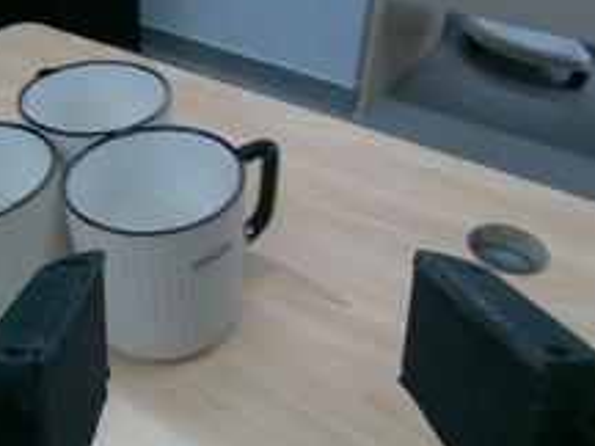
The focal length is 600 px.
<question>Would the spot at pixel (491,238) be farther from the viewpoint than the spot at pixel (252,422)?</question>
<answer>Yes</answer>
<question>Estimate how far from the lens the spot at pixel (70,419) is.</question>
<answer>The camera sees the spot at pixel (70,419) at a depth of 7.5 cm.</answer>
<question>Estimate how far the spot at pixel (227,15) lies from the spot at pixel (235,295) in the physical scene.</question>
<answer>The 3D distance between the spot at pixel (235,295) and the spot at pixel (227,15) comes to 158.2 cm.</answer>
